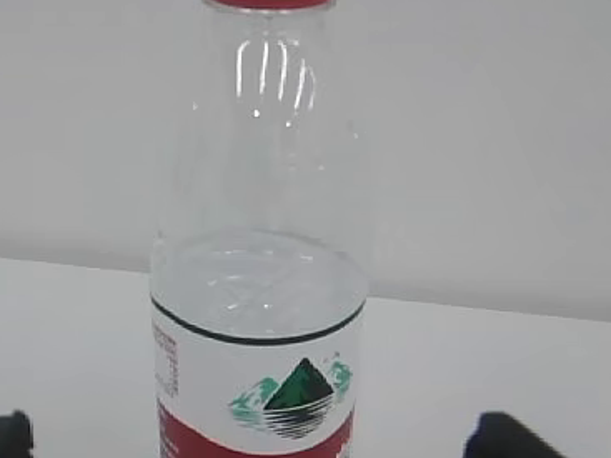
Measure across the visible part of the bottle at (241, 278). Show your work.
True size: about 6.0 cm
Edge pixels: (152, 278), (365, 278)
Size in the image = 365 - 152 = 213 px
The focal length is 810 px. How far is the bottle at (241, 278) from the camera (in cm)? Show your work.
Distance = focal length * true size / size in the image = 810 * 6.0 / 213 = 22.8 cm
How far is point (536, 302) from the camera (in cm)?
49.2
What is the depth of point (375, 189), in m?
0.472
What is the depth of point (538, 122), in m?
0.436
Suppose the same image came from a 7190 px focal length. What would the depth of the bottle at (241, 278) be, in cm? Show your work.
Distance = focal length * true size / size in the image = 7190 * 6.0 / 213 = 202.5 cm
